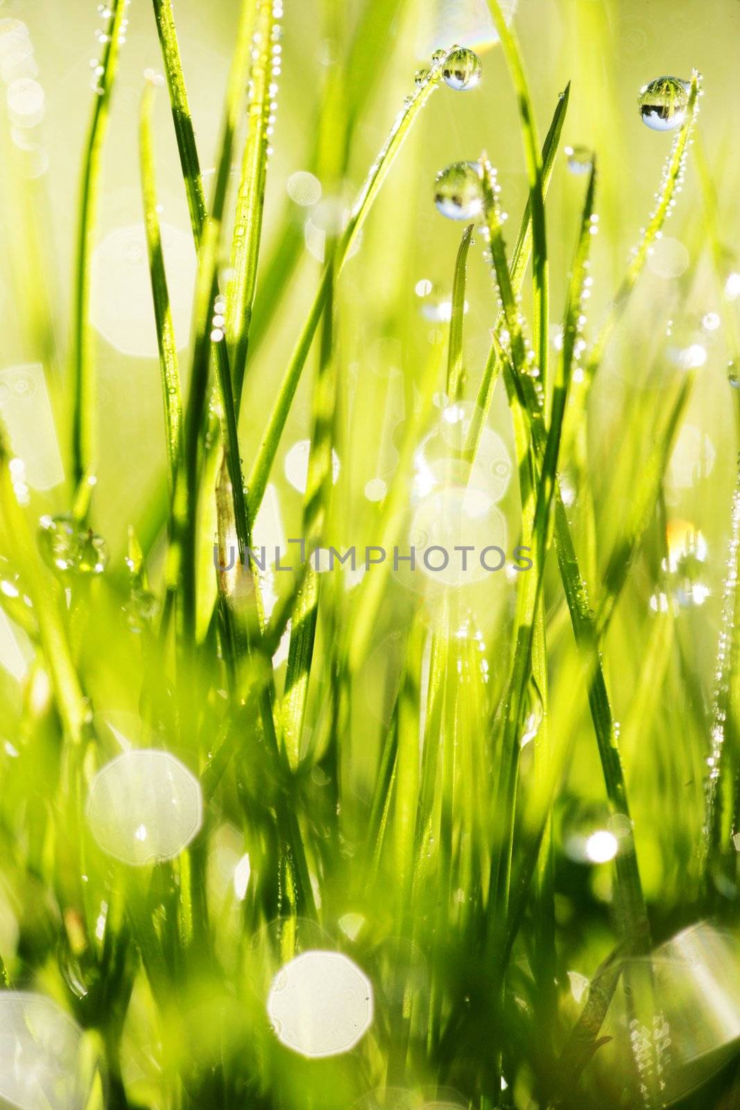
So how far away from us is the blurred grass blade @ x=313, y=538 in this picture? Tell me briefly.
In this image, the depth of the blurred grass blade @ x=313, y=538 is roughly 7.3 cm.
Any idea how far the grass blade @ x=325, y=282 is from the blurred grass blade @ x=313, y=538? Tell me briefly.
Between the grass blade @ x=325, y=282 and the blurred grass blade @ x=313, y=538, the distance is 1.8 cm.
